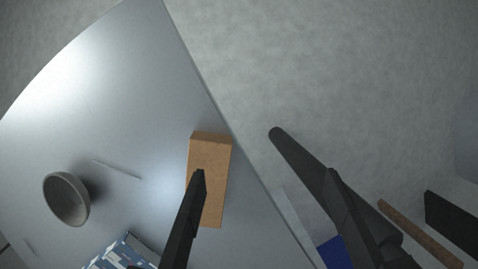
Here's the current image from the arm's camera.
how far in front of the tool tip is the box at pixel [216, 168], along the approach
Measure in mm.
67 mm
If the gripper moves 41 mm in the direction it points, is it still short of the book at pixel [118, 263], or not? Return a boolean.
false
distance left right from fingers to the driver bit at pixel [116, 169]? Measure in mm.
left: 180 mm
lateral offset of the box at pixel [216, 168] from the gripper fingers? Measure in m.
left: 0.05 m
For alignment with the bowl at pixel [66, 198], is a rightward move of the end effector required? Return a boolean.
false
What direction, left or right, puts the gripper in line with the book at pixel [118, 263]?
left
